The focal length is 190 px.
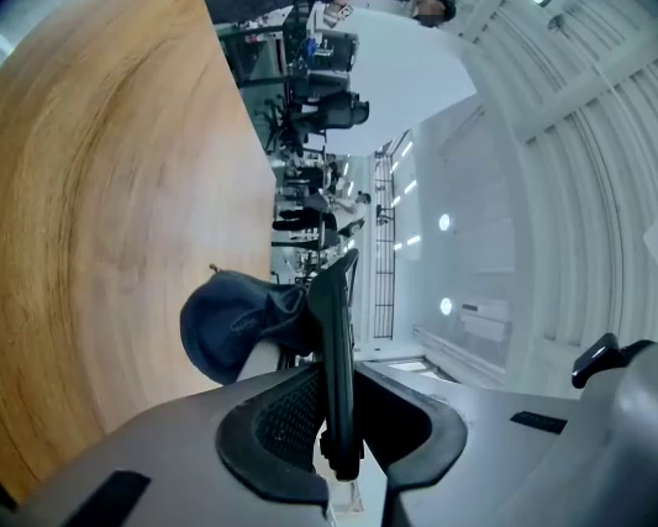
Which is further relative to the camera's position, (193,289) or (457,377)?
(457,377)

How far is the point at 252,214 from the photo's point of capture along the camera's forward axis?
67.0 centimetres

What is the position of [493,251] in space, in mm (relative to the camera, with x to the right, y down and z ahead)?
(4136, -356, 3805)

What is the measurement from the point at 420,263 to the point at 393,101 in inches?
207.32

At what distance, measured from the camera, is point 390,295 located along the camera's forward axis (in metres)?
6.426

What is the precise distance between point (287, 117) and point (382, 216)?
533.4 cm

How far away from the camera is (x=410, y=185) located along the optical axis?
21.033ft

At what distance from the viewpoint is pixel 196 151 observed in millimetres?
304

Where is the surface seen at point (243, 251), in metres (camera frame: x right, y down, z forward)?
(-0.290, -0.044, 0.607)

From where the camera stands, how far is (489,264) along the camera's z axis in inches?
153.77

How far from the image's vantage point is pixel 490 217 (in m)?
3.852

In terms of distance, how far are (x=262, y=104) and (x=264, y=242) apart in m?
1.848

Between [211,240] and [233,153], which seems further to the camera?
[233,153]

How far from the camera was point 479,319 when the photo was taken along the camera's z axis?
4.036 meters

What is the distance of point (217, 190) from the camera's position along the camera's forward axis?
0.411 metres

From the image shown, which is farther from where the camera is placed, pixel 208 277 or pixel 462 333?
pixel 462 333

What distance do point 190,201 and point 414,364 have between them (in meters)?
6.748
